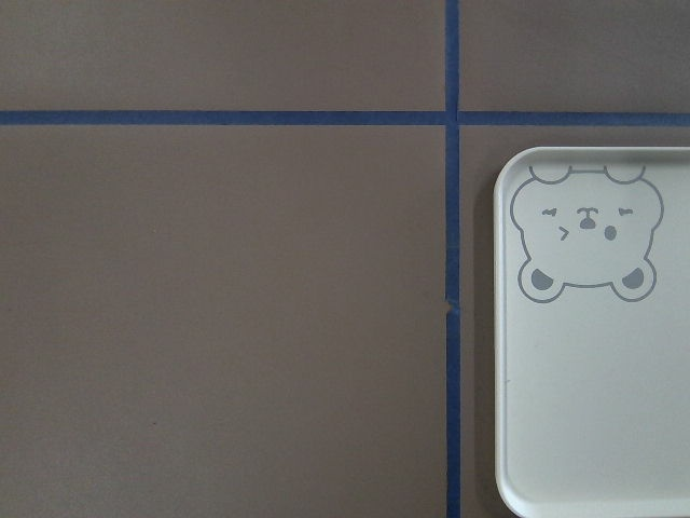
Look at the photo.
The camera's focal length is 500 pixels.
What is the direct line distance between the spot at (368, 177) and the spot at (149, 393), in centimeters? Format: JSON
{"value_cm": 21.9}
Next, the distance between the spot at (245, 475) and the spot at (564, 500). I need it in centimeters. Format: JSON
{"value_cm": 23.0}
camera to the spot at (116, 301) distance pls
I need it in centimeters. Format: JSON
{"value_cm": 35.6}
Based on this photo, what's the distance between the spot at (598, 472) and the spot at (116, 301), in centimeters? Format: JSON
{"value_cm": 36.7}
